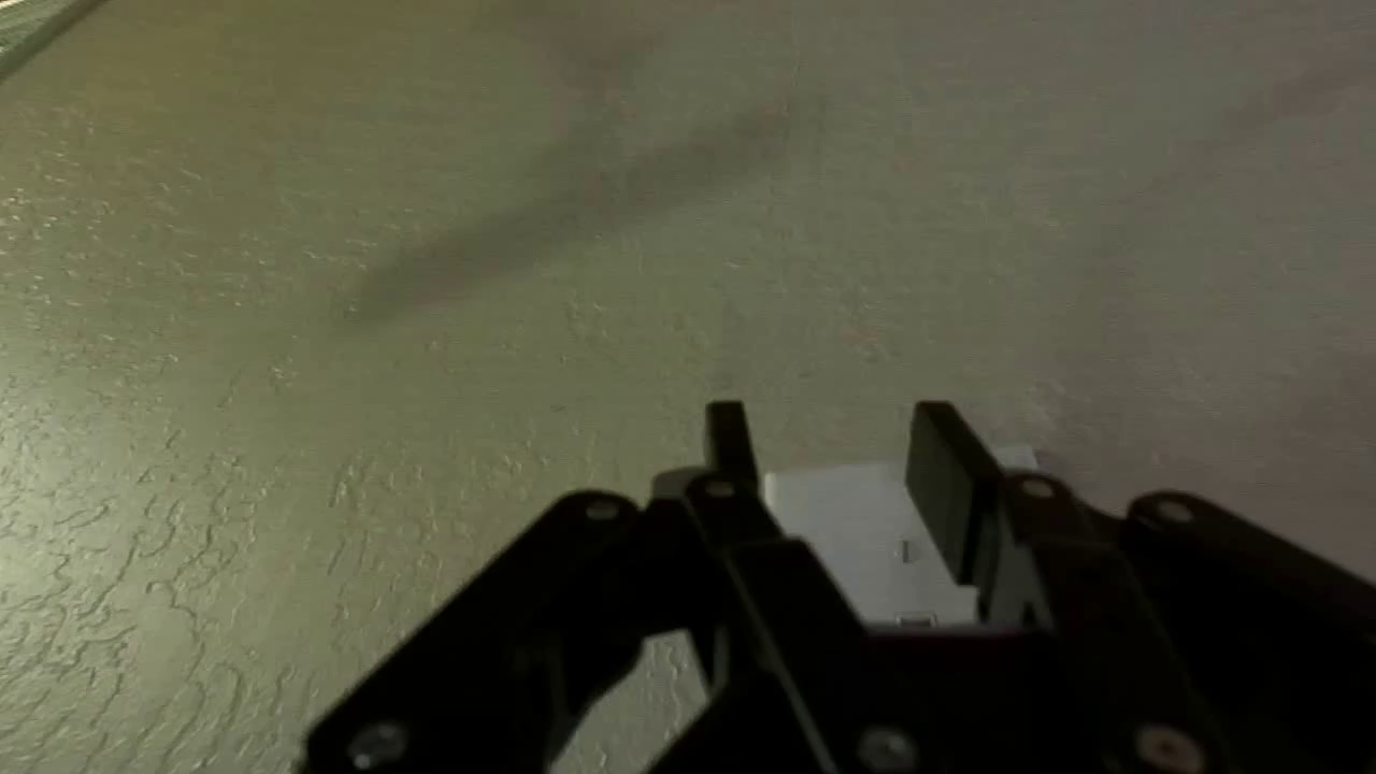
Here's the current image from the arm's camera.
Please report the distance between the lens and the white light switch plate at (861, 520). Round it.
About 23 centimetres.
